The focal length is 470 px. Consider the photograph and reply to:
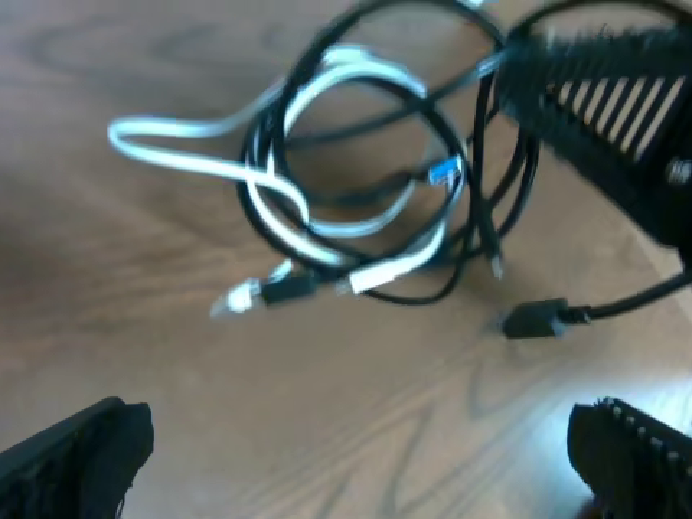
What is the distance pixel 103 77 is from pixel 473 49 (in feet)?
2.076

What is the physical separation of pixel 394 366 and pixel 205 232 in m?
0.210

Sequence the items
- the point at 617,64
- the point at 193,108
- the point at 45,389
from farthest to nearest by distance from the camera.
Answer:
1. the point at 193,108
2. the point at 45,389
3. the point at 617,64

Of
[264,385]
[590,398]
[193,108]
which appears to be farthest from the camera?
[590,398]

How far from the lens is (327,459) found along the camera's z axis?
37.2cm

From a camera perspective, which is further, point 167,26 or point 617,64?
point 167,26

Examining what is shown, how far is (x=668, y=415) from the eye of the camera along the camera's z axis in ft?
2.113

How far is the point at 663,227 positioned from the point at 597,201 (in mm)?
773

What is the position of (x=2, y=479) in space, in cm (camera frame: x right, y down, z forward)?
(-4.6, 3.0, 6.4)

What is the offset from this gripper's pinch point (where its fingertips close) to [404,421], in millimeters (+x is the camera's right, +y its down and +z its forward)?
(50, 113, 326)

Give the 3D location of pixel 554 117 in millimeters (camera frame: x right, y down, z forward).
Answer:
(69, -47, 151)

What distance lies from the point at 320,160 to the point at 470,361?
10.57 inches

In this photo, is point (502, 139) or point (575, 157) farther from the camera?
point (502, 139)

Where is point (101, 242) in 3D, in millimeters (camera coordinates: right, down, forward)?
(-182, -12, 355)

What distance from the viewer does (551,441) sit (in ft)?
1.655

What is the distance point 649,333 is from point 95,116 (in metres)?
0.793

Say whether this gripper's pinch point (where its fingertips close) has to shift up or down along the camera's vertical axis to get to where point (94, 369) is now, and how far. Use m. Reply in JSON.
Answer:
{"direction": "down", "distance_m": 0.040}

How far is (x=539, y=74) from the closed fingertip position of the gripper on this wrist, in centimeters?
12.3

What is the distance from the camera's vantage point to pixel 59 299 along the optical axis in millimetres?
325

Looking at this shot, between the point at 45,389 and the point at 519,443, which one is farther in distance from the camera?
the point at 519,443

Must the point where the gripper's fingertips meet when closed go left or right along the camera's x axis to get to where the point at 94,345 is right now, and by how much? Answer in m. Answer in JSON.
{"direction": "left", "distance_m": 0.174}

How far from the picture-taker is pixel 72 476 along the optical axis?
7.9 centimetres

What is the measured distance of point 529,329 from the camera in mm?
535

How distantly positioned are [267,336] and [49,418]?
15.7cm

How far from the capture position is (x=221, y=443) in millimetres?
338

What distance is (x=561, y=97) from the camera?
15.0 centimetres

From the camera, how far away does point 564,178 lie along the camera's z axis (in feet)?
2.604
